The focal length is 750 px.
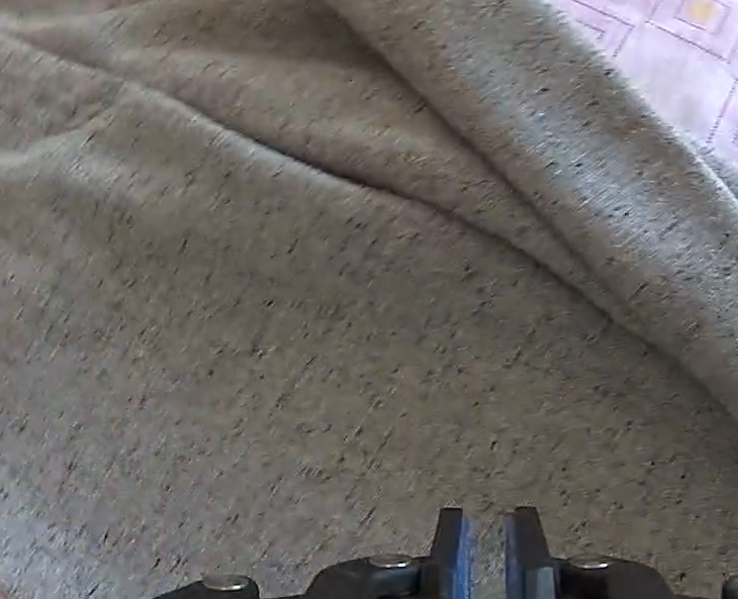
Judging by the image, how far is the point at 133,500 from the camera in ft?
0.759

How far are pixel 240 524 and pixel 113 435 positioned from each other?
0.172ft

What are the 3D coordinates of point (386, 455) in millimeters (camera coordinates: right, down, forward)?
(5, 46, 223)

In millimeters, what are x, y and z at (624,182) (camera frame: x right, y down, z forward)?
(74, -35, 212)

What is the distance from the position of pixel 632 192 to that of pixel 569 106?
0.033 metres

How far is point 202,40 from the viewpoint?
26.3cm

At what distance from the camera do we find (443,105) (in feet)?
0.754

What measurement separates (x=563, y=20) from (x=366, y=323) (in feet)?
0.378

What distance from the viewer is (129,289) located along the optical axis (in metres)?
0.247

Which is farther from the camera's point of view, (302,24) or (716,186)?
(302,24)

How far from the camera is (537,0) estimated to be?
0.231 m

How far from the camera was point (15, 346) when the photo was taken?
0.819 ft

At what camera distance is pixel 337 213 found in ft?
0.734

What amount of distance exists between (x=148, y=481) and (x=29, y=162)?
4.80 inches

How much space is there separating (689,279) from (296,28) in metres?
0.159

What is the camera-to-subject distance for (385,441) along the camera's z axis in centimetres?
22.5

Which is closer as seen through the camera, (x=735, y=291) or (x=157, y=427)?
(x=735, y=291)

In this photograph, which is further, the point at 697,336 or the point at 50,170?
the point at 50,170

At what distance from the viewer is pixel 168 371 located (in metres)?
0.239

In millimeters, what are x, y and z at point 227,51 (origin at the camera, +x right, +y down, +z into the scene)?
(-52, -88, 258)

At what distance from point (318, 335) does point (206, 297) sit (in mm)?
39
